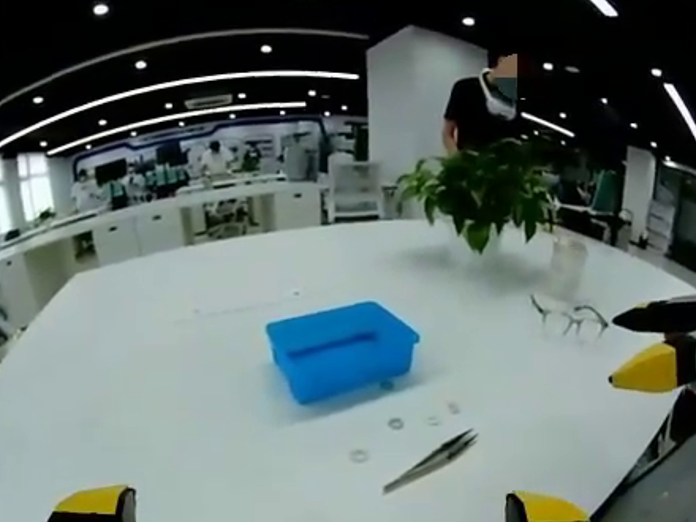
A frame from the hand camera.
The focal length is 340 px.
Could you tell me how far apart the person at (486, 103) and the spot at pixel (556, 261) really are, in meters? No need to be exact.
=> 1.12 meters.
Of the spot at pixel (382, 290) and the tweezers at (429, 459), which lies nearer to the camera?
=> The tweezers at (429, 459).
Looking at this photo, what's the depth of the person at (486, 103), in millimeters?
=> 1429 millimeters.
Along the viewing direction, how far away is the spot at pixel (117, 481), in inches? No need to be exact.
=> 9 inches.
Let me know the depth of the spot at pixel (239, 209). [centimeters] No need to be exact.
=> 475 centimeters.
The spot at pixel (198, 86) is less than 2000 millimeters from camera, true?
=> No.
